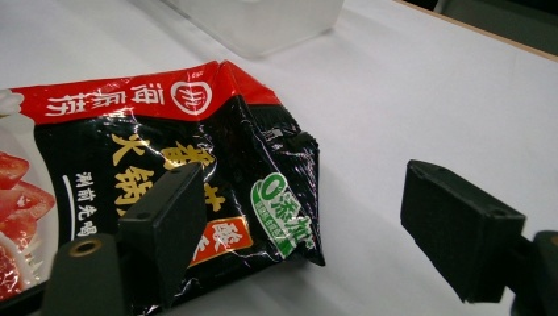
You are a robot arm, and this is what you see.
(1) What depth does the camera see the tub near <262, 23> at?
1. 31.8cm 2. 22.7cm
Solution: 2
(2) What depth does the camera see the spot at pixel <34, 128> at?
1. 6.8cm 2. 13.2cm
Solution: 2
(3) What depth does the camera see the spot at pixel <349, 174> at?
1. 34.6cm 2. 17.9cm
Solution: 2
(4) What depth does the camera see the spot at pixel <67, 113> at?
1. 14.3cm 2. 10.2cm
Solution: 1
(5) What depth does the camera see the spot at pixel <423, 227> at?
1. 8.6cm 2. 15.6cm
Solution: 1
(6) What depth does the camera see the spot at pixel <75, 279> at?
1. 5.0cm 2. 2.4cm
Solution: 1
